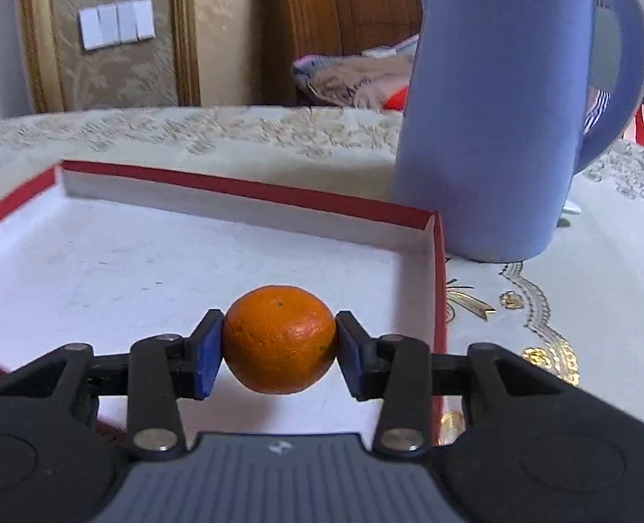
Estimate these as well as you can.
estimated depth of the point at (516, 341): 0.237 m
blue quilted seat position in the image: Can't see any blue quilted seat
